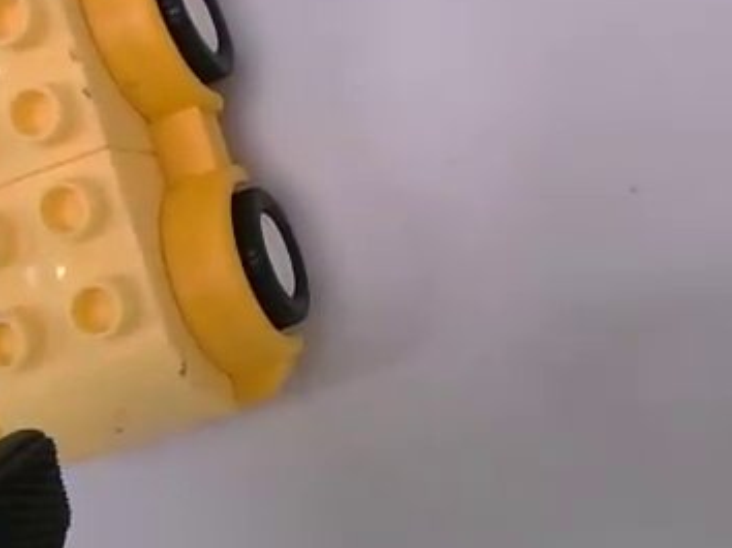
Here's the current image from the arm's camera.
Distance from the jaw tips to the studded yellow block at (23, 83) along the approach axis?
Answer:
That'd be 0.051 m.
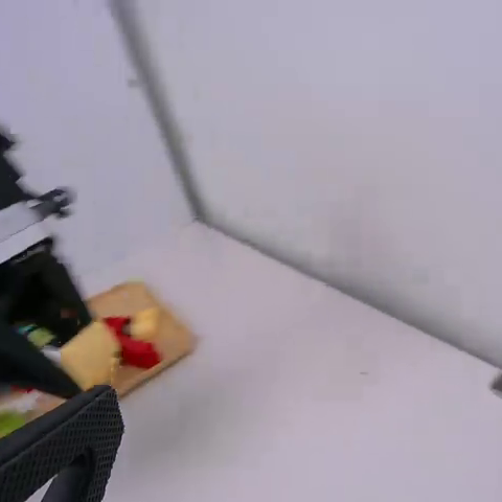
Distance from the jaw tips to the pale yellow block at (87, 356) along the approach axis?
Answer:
That'd be 0.134 m.
